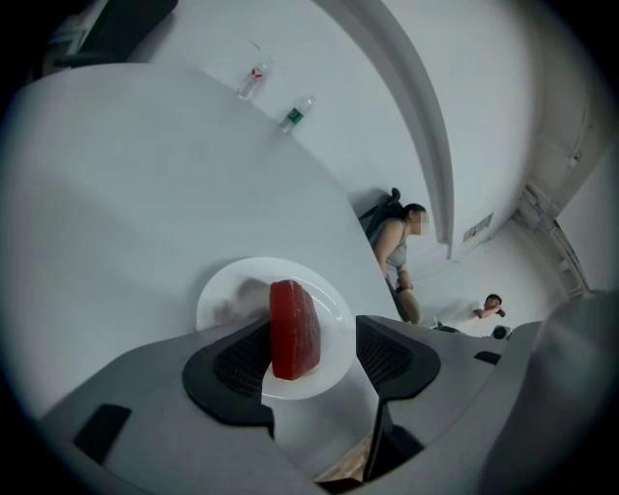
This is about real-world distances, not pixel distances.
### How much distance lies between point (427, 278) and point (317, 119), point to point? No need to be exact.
About 294 cm

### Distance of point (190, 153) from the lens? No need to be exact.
About 13 cm

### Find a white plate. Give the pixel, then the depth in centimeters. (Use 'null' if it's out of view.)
(233, 290), 10 cm

